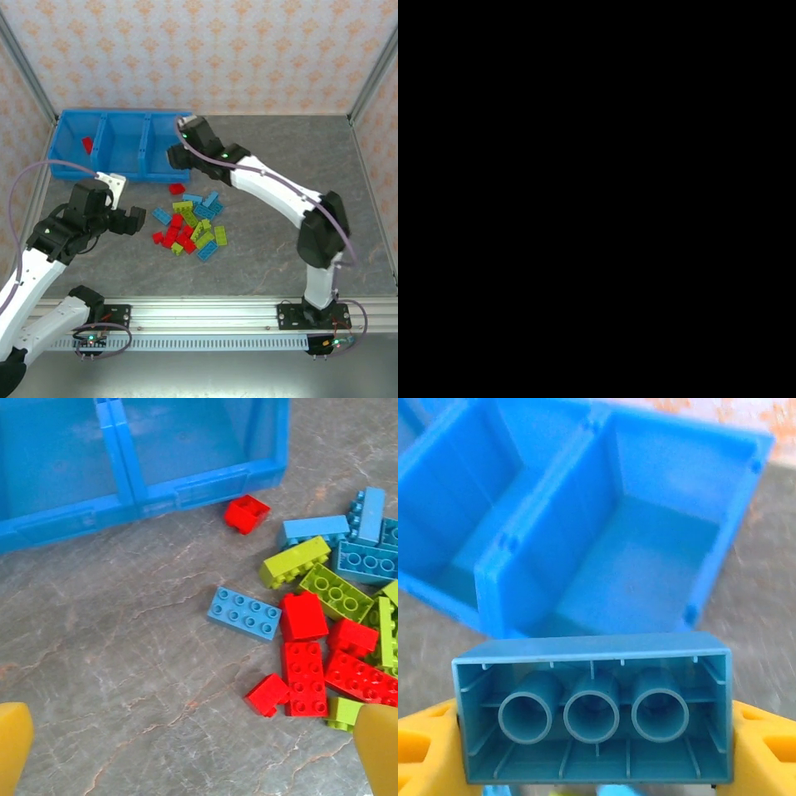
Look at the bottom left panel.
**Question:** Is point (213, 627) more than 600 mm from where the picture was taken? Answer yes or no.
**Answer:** no

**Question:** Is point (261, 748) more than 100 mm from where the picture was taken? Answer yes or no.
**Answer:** yes

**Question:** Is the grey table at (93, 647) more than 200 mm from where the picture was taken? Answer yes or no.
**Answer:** yes

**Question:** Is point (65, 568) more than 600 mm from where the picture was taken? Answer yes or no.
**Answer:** no

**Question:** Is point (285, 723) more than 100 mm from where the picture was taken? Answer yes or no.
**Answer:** yes

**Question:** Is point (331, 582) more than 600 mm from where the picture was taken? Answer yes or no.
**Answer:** no

